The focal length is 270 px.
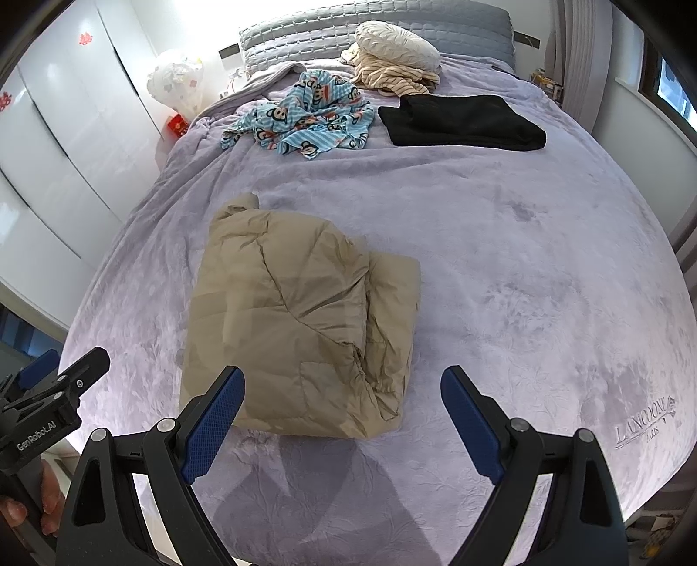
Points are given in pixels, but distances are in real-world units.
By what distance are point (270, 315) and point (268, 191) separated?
15.72 inches

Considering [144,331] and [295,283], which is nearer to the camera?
[295,283]

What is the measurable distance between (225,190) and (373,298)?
21.11 inches

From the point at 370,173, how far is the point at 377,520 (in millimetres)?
620

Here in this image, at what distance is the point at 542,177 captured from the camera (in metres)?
0.486

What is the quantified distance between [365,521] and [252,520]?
0.140 metres

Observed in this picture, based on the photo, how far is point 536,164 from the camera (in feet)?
1.690

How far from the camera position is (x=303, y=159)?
1.969ft

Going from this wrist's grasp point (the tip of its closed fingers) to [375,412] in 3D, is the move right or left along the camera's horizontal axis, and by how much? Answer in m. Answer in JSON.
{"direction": "right", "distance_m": 0.030}

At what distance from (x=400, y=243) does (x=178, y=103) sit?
77.25 inches

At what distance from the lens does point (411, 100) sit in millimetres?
564

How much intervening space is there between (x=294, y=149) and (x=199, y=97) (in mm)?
1622

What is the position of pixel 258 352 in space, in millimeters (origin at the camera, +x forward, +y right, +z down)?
(269, -88, 57)

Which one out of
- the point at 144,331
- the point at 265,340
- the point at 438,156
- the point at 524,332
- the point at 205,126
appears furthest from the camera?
the point at 205,126

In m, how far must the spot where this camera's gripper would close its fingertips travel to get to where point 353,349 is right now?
0.148

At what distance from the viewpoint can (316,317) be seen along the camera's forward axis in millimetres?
295

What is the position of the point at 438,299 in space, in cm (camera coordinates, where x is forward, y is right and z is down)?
(38.5, 14.2, 0.3)

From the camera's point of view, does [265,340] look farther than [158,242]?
No

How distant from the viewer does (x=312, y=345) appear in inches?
10.87

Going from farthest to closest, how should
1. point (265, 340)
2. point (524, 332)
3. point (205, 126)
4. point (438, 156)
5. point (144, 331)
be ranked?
point (205, 126) → point (438, 156) → point (144, 331) → point (524, 332) → point (265, 340)

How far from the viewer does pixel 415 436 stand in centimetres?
28.5

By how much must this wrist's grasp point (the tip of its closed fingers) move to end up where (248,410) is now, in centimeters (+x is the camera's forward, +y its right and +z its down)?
(11.1, -9.4, 7.5)

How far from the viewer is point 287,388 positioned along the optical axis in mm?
249

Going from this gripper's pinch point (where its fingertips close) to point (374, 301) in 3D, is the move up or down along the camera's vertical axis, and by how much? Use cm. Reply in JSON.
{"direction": "up", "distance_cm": 3.3}

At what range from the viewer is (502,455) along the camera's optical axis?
6.1 centimetres

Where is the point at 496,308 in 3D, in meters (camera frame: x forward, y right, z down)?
(0.364, 0.235, 0.016)
